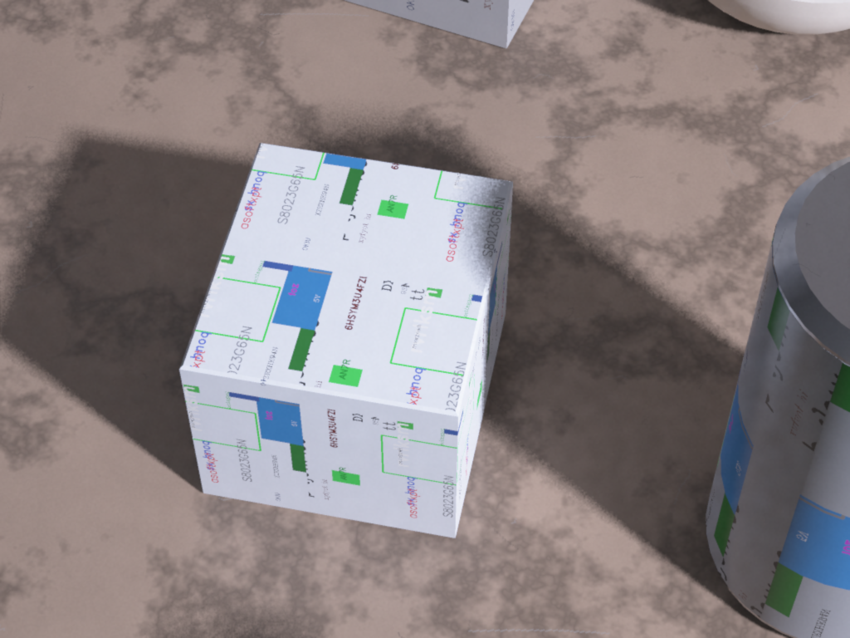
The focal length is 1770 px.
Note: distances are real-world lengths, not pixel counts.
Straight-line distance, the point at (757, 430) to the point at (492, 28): 215 millimetres.
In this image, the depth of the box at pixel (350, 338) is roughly 436 millimetres.
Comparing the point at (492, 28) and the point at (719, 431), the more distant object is the point at (492, 28).
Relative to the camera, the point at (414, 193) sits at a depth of 465 millimetres.
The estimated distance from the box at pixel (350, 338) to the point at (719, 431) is 117 millimetres.
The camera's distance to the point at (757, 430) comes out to 405 millimetres.
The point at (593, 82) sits 571 millimetres from the camera.
